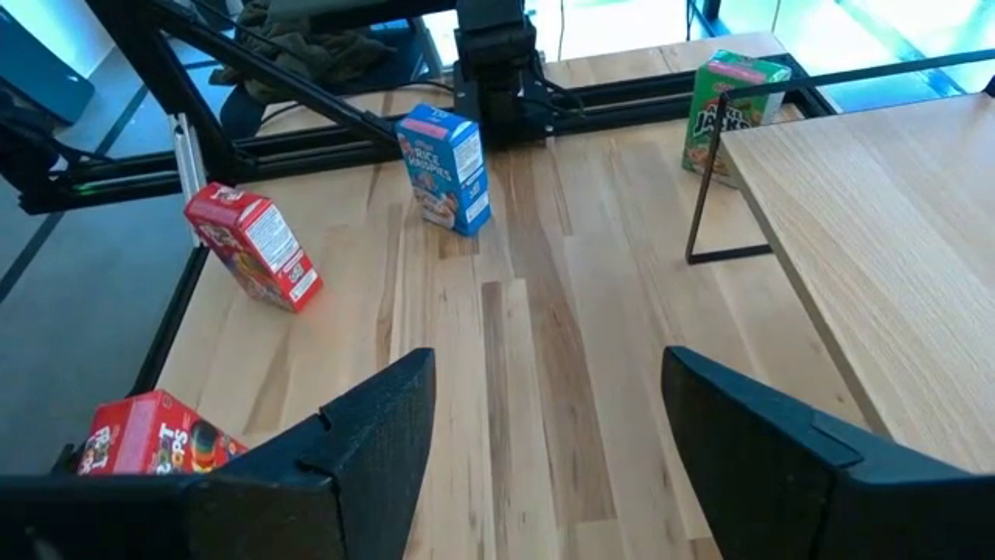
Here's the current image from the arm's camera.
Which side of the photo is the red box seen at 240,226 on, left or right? left
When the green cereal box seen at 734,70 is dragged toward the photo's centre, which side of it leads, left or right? left
